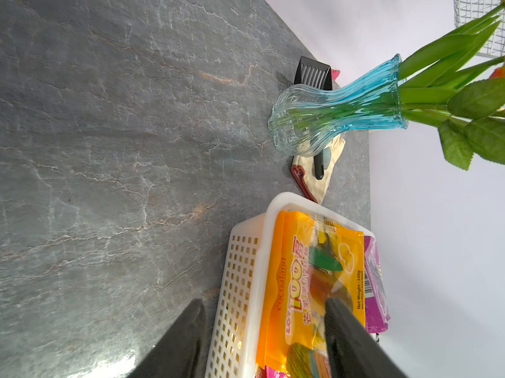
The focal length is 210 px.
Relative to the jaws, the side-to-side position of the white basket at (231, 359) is 3 cm to the left.
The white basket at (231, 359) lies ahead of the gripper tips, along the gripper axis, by 5 cm.
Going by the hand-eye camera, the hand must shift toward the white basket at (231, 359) down.
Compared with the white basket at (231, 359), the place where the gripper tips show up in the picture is higher.
